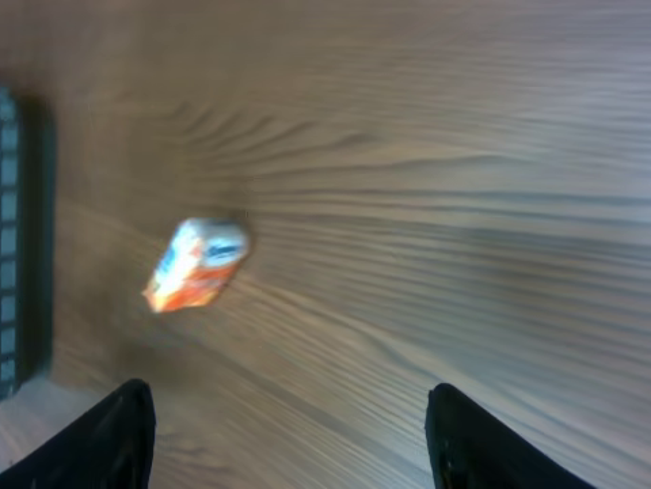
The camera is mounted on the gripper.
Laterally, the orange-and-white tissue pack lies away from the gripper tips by 2.6 inches to the left.
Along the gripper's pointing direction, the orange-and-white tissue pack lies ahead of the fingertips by 8.0 inches.
